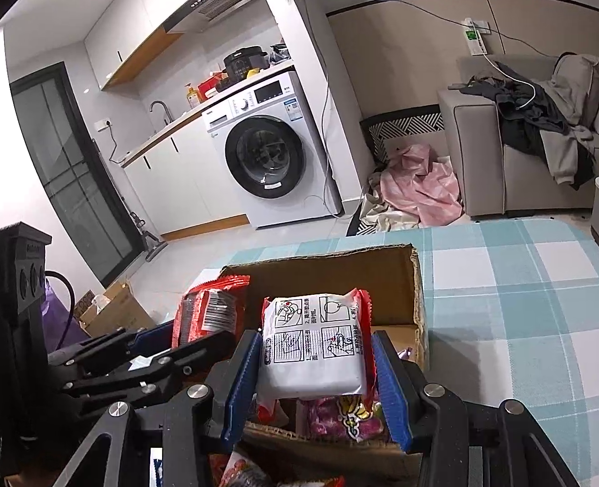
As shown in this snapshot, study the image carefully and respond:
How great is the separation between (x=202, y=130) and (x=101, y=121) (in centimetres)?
117.1

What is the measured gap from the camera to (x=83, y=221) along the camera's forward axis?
5.766 feet

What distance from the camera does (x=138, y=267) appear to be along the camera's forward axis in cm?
214.8

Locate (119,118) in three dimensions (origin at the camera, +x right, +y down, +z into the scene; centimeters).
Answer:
(-161.6, -115.8, 195.3)

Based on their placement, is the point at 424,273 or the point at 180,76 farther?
the point at 180,76

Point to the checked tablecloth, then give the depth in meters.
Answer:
[530, 319], 0.194 meters

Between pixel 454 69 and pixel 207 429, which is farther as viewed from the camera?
pixel 454 69

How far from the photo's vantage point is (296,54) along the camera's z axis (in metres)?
1.147

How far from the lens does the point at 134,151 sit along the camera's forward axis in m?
1.894

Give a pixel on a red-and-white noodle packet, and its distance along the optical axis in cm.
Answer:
(316, 346), 10.3 cm

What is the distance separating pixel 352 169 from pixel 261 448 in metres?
1.420

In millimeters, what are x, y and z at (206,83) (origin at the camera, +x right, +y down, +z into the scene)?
(-679, -1175, 1714)

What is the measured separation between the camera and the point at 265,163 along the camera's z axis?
5.243 ft

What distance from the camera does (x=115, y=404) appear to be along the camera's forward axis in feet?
0.197

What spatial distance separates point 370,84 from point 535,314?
1.744 meters

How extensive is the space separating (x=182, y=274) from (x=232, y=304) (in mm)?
1673

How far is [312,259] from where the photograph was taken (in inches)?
9.32

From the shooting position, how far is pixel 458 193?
121.2 cm
